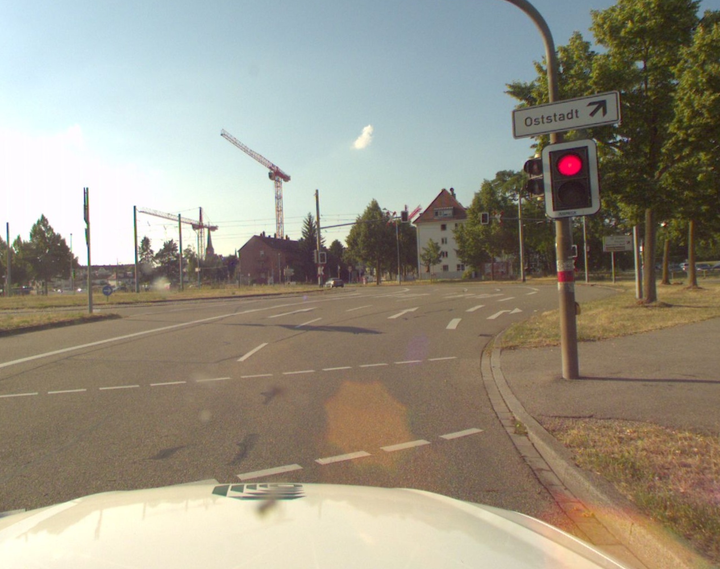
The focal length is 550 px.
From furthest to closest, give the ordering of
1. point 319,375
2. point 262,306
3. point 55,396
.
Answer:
point 262,306 > point 319,375 > point 55,396

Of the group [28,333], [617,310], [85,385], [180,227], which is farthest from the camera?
[180,227]

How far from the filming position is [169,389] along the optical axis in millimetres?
7239

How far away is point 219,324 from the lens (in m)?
17.3

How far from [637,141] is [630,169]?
1775 millimetres

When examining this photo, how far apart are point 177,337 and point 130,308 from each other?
44.8ft

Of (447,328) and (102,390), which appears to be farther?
(447,328)

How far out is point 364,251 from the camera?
7907cm

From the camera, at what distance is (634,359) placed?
31.1 feet

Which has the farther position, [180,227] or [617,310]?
[180,227]

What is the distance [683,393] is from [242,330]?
10.7 m

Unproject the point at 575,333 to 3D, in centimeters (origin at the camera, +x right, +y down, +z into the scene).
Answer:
(417, 98, 1233)

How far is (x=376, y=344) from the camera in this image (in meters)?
12.2

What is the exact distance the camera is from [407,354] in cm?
1078

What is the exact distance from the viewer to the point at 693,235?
1087 inches

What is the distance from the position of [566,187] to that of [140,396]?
50.4ft

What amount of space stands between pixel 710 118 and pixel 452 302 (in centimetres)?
1234

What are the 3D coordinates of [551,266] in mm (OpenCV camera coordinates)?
(22007, -2224, 72707)

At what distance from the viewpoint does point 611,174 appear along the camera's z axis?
56.0ft

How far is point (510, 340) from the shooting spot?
11.9 meters

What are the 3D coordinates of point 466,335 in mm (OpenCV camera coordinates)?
(2329, 1188, 13766)

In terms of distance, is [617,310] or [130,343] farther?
[617,310]

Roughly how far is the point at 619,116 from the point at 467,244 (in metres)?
61.4
